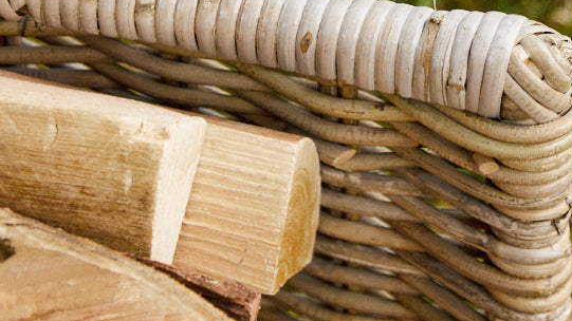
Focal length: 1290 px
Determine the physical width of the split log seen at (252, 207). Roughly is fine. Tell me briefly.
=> Just about 7 centimetres.
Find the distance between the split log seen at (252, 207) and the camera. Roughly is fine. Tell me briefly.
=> About 63 centimetres from the camera.
